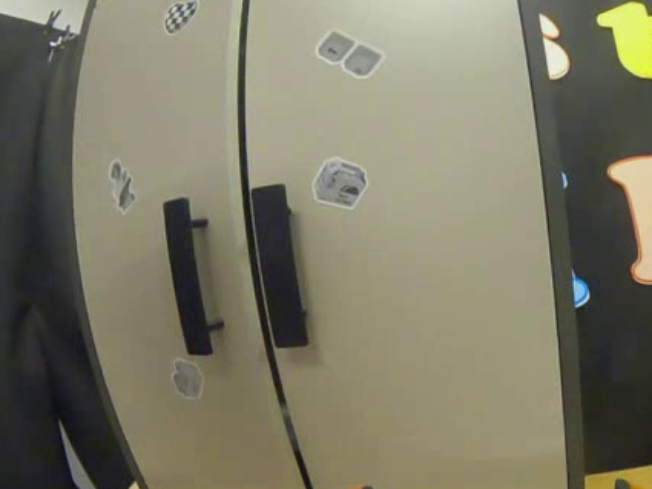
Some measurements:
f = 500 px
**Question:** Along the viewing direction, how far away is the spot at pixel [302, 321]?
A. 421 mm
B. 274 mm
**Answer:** A

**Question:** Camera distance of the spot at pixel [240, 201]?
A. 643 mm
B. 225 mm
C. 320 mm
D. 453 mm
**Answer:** D

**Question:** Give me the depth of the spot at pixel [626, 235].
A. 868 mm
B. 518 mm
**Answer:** A

